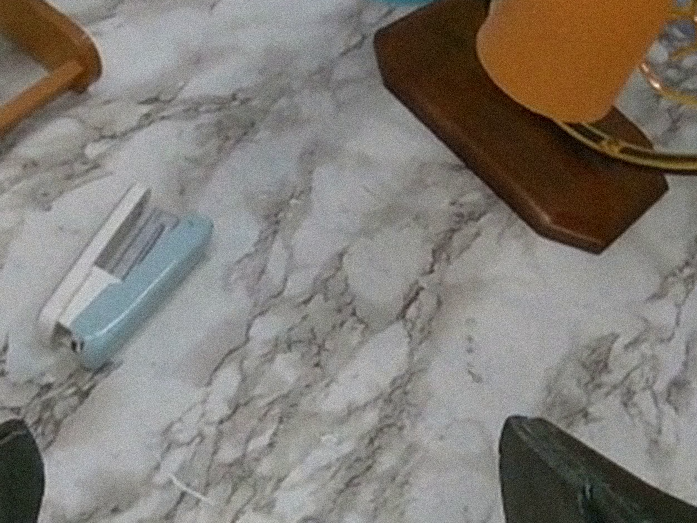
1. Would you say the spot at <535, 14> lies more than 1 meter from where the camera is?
No.
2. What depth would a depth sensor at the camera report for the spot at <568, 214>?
About 0.572 meters.
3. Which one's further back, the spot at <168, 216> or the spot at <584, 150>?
The spot at <584, 150>.
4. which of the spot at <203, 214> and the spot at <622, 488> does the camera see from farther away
The spot at <203, 214>.
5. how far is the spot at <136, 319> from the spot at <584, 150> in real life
About 0.332 meters.
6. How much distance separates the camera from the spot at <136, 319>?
About 0.441 meters.
